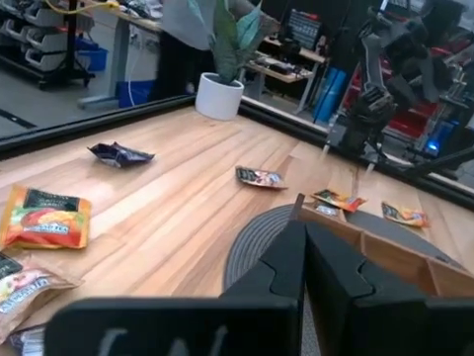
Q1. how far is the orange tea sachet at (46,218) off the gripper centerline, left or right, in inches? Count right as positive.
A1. -8.6

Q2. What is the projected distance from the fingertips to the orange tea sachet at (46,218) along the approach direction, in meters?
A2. 0.160

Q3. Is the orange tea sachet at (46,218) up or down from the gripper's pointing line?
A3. down

